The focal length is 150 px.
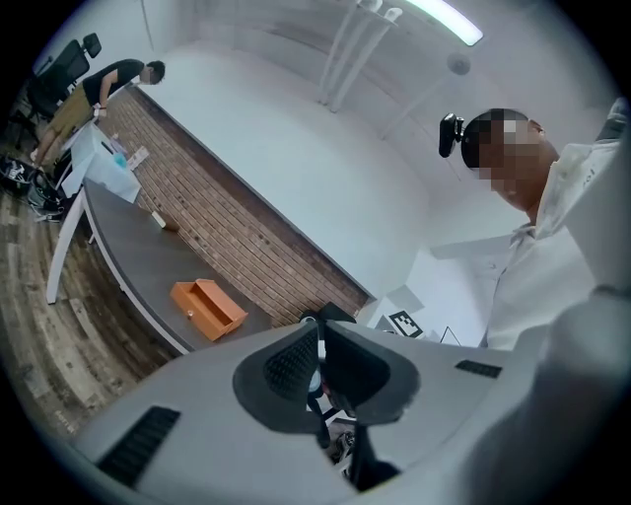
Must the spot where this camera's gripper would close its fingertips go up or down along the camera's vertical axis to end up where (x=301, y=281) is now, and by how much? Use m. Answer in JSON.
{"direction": "down", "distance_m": 0.207}

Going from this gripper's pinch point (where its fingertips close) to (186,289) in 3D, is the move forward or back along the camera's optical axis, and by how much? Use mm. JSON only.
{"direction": "forward", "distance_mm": 364}

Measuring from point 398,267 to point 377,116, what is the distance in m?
1.780

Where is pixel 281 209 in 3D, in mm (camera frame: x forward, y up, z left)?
(1085, 307, 264)

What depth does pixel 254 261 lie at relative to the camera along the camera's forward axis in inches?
43.78

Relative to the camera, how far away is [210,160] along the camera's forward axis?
1.051 metres

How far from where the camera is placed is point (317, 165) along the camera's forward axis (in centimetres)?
121.8

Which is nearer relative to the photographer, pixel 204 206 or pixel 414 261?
pixel 204 206

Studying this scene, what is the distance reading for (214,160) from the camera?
3.485ft

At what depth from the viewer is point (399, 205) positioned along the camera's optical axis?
1.478m

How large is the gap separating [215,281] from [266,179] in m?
0.838

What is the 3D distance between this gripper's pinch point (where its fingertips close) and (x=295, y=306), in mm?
1154

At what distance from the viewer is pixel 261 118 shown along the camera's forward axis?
3.601 feet

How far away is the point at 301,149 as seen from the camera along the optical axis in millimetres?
1185

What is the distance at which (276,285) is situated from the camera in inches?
45.09

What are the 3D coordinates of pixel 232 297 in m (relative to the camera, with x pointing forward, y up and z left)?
(0.845, -0.299, 0.533)

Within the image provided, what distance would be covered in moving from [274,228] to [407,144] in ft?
6.141

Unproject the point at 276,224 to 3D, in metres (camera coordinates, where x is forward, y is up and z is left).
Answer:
(1.192, 0.213, 0.329)

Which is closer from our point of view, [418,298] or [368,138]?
[418,298]

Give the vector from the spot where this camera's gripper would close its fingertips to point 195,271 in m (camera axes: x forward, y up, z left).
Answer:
(0.610, -0.072, 0.708)

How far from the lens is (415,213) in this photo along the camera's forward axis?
1.558 m

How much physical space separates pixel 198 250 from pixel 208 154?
34.85 inches

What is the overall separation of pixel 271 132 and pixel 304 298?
1507 mm

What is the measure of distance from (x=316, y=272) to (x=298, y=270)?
164 mm

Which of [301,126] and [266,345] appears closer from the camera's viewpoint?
[266,345]

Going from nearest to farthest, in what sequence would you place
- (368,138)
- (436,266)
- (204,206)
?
1. (204,206)
2. (436,266)
3. (368,138)

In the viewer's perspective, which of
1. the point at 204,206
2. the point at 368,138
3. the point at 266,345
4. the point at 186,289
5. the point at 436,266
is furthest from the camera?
the point at 368,138
